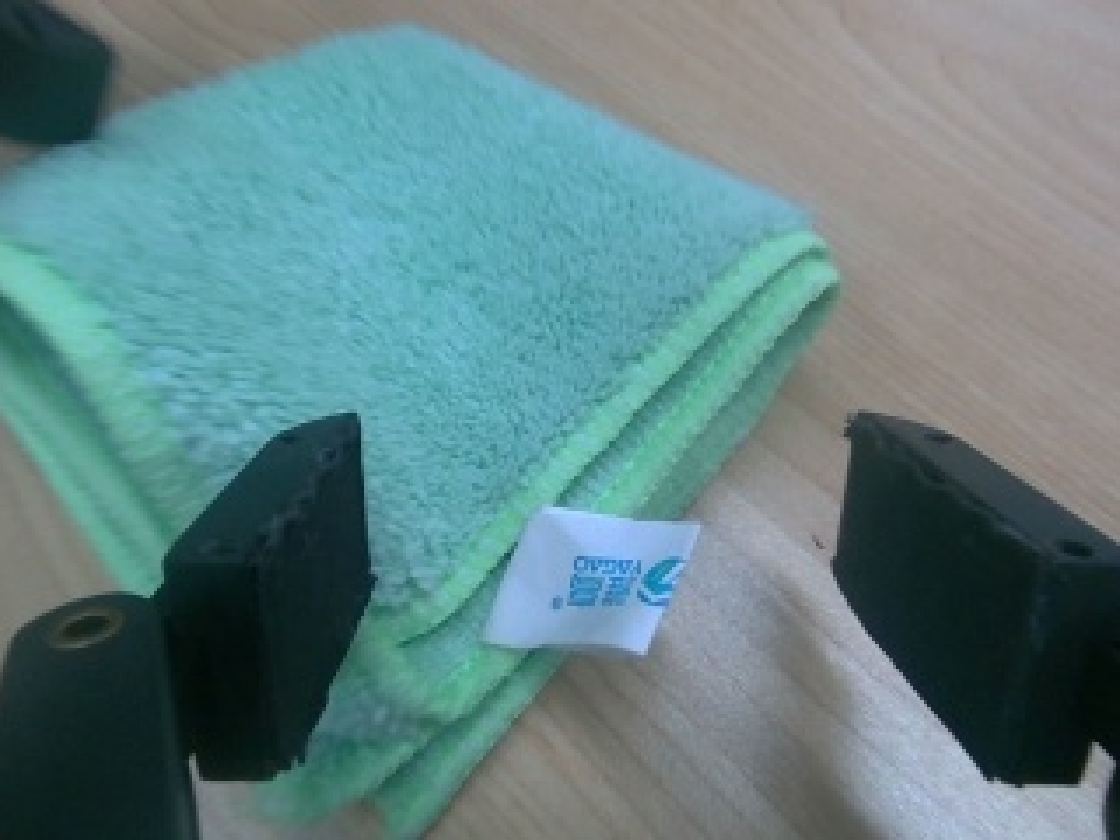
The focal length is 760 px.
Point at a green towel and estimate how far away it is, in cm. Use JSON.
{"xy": [365, 236], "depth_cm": 13.7}
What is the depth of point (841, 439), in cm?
13.9
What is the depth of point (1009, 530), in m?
0.068
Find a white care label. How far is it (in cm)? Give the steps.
Location: (596, 565)
Edges: (505, 574), (668, 592)
Span in the image = √((668 - 505)² + (592 - 574)²) = 164 px
Actual span ≈ 2.5 cm
Depth = focal length · actual span / span in the image = 760 · 2.5 / 164 = 11.6 cm
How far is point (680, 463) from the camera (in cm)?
12.7
